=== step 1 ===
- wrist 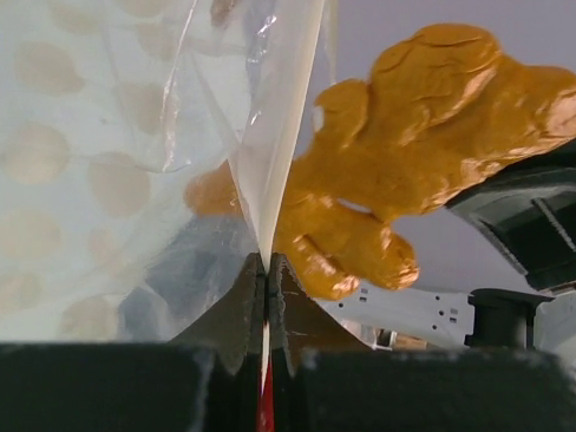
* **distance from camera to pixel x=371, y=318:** 20.8 in
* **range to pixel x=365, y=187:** 6.6 in
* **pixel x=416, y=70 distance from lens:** 5.8 in
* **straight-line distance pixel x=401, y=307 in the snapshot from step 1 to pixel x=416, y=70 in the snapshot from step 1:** 16.5 in
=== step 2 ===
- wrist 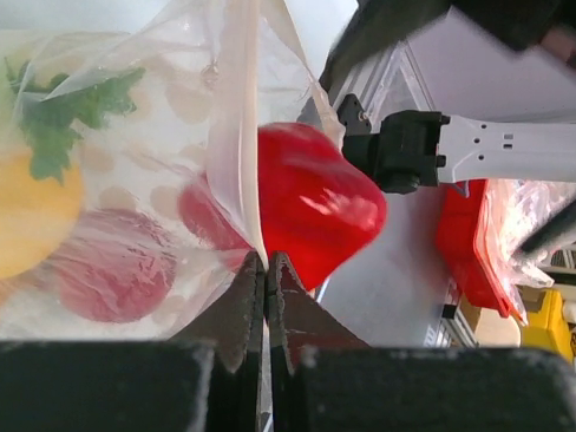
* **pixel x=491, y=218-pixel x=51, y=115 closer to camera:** pixel x=51, y=115
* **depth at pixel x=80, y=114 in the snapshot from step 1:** 12.5 in
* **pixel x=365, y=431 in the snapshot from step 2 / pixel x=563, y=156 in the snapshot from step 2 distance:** 19.6 in
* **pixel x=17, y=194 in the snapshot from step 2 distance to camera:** 11.4 in
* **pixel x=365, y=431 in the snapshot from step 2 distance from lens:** 1.2 in
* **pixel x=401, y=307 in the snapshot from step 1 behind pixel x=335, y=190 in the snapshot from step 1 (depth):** 14.0 in
